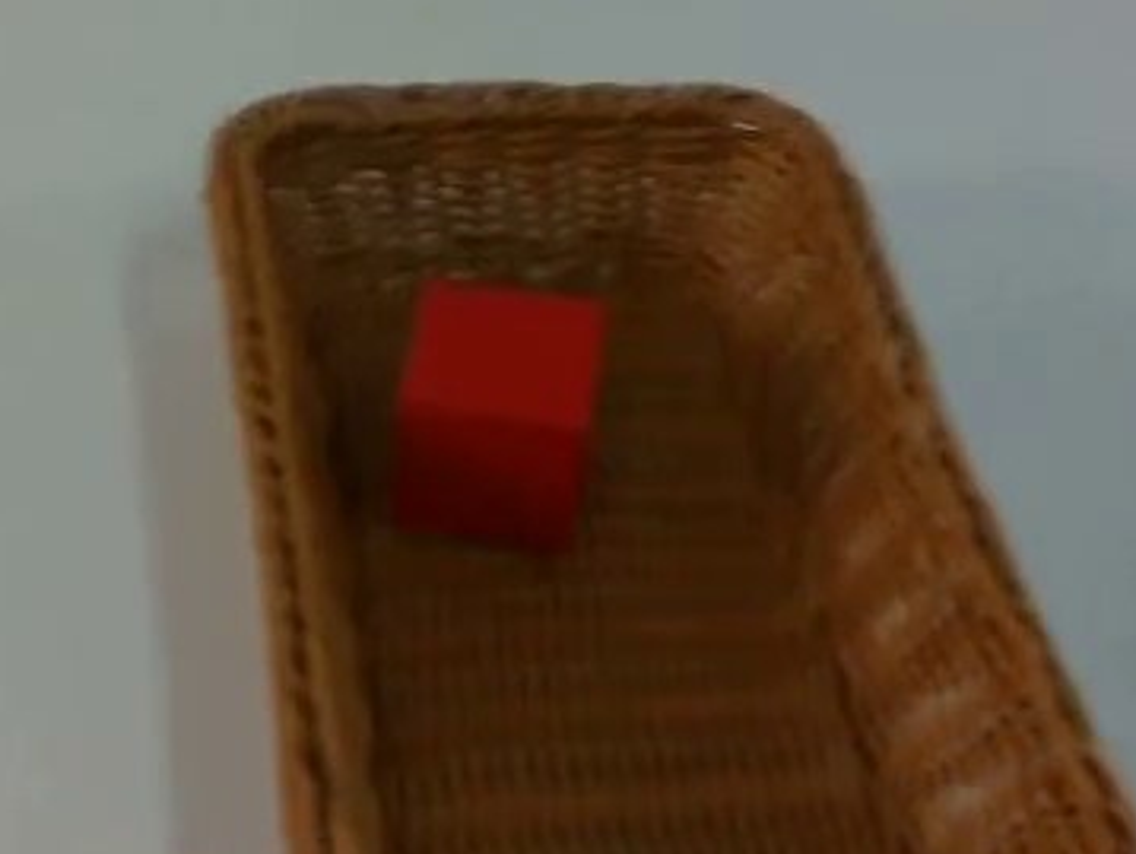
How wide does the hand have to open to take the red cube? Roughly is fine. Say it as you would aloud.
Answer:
fifty millimetres
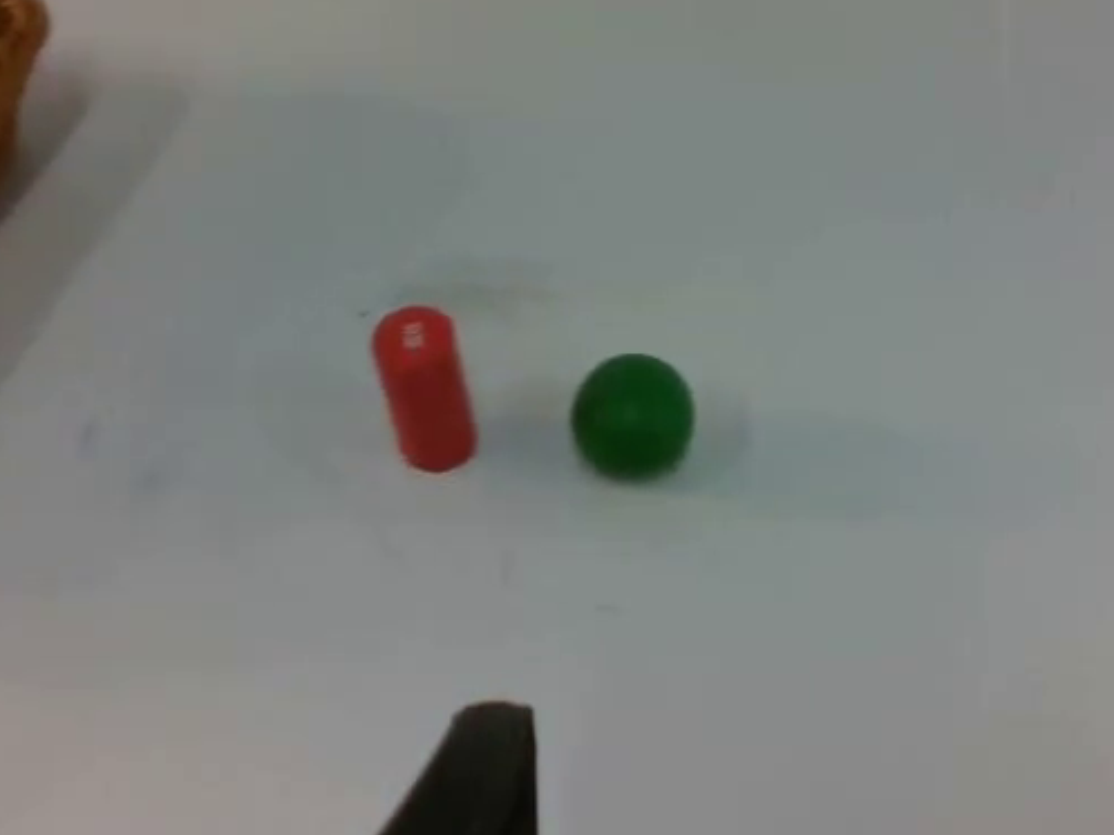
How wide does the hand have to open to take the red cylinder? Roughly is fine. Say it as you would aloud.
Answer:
twenty-six millimetres
